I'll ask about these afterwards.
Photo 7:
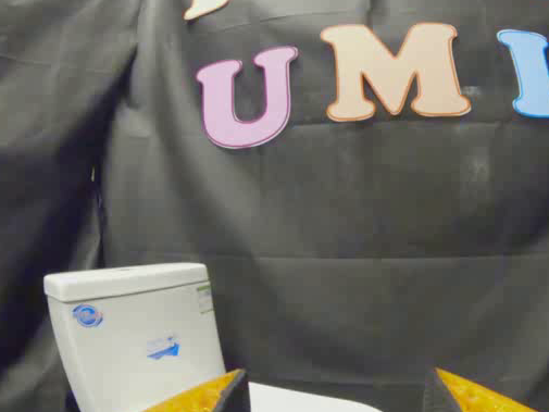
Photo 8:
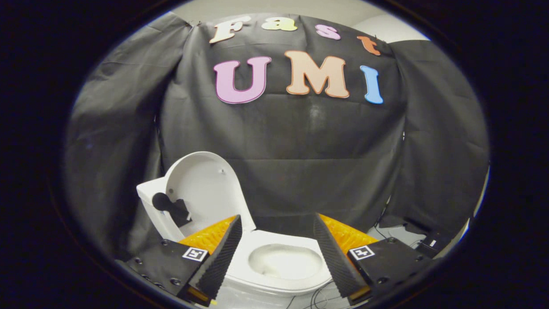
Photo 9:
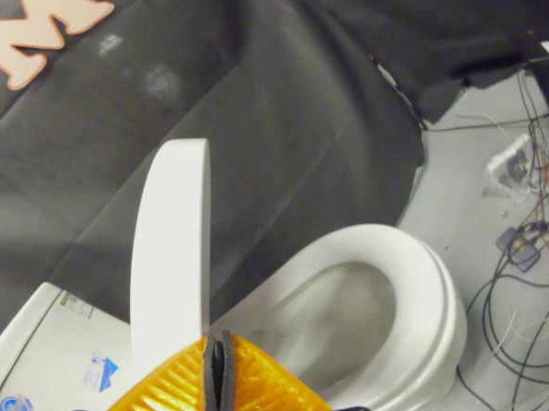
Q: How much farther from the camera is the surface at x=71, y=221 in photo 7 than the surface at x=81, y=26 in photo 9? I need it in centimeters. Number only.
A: 39.9
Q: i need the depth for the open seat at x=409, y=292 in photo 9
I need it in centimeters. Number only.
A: 28.1
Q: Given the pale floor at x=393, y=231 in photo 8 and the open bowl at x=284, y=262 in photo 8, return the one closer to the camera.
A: open bowl
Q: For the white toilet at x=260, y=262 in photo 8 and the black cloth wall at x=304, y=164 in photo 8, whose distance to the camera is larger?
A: black cloth wall
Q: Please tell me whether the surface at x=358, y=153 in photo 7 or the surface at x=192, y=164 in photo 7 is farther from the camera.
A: surface at x=192, y=164 in photo 7
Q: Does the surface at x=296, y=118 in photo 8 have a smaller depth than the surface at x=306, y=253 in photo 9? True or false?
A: False.
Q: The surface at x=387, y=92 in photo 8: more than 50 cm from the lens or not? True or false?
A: True.
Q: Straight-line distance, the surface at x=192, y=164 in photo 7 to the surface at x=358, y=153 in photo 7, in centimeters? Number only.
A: 44.2
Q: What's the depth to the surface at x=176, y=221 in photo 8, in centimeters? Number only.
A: 24.5
